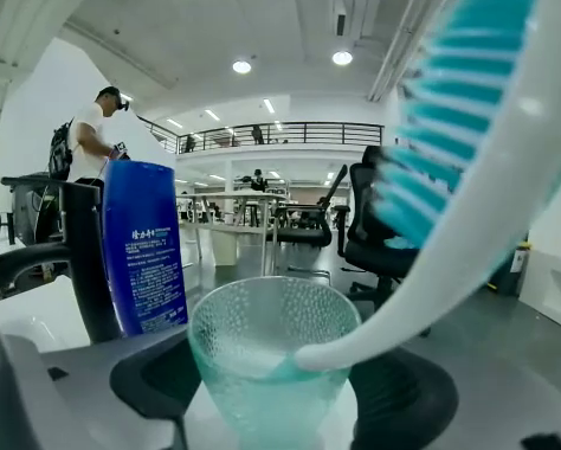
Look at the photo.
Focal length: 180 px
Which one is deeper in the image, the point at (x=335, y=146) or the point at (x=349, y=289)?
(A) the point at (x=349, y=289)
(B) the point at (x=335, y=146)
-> (B) the point at (x=335, y=146)
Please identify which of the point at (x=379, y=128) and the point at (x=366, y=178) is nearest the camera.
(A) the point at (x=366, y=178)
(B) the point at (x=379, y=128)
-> (A) the point at (x=366, y=178)
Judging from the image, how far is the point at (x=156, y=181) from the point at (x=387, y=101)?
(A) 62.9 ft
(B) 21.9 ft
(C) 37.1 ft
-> (B) 21.9 ft
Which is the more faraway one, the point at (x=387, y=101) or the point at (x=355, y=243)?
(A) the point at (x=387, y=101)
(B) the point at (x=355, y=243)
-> (A) the point at (x=387, y=101)
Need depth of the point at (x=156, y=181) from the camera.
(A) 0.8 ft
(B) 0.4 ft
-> (B) 0.4 ft
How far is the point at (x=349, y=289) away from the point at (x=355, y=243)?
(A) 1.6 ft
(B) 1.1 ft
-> (A) 1.6 ft
